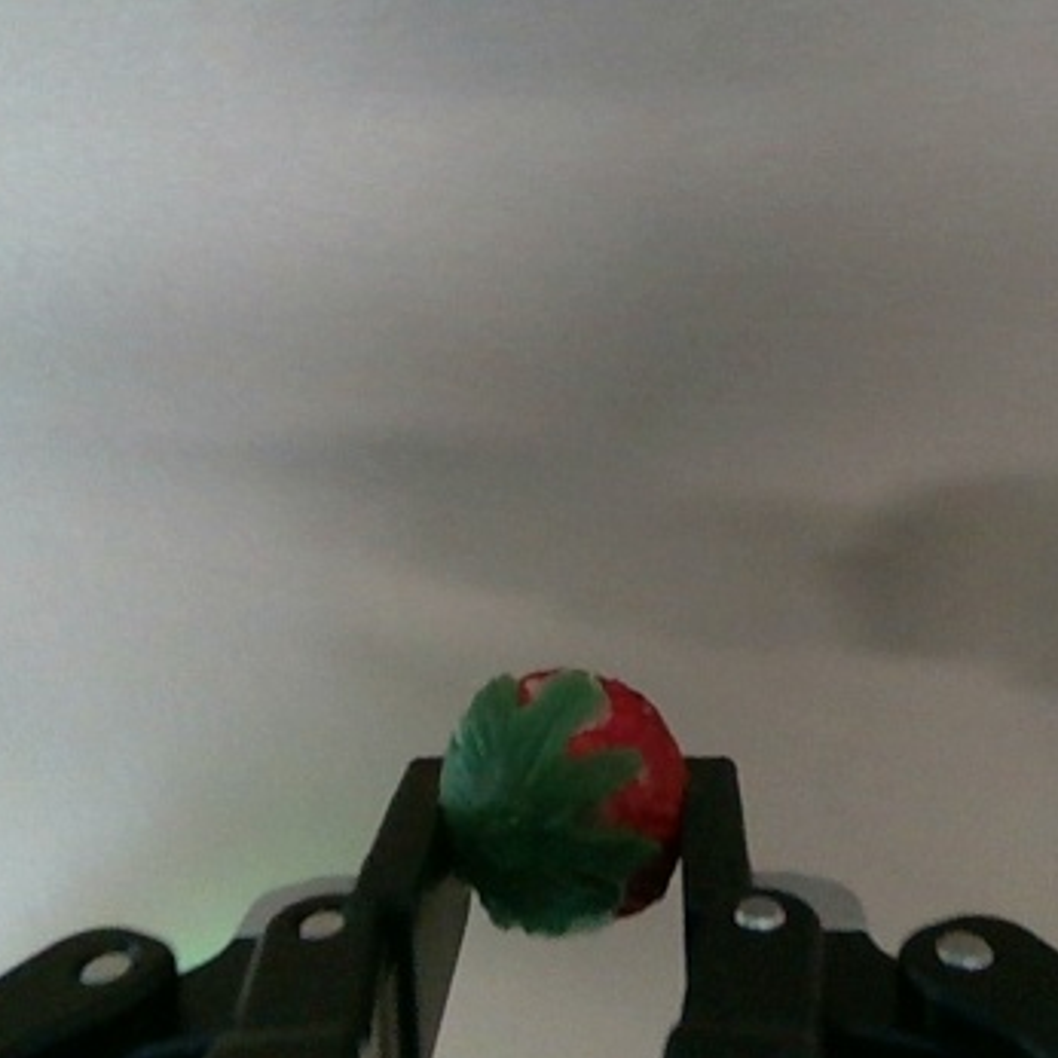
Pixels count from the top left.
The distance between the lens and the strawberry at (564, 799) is 0.135m.
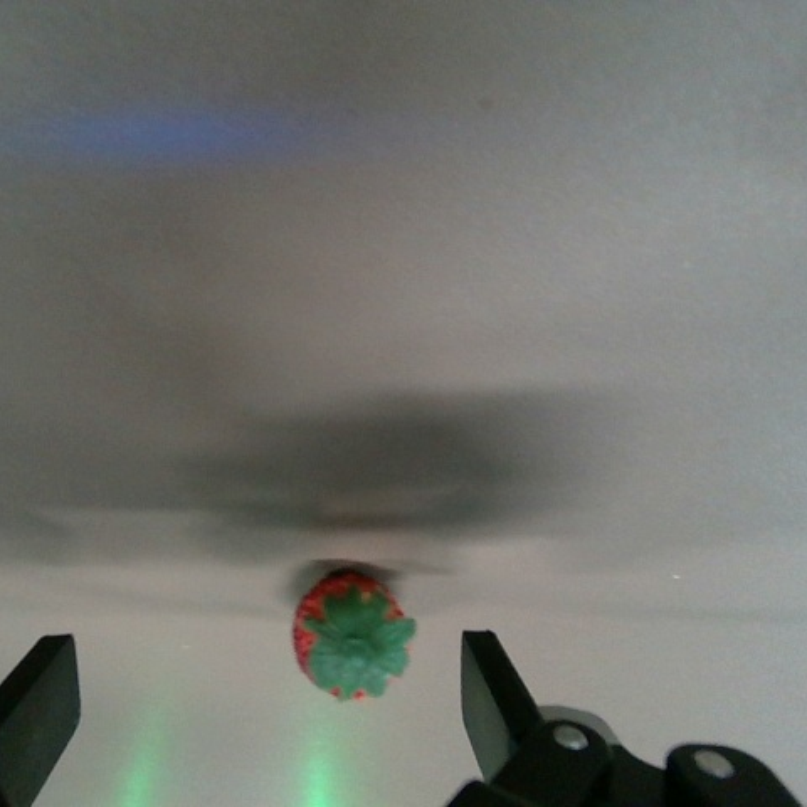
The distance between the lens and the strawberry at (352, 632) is 0.162m.
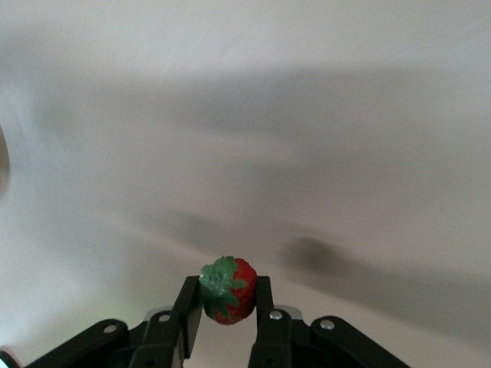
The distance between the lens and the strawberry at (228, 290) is 0.139m.
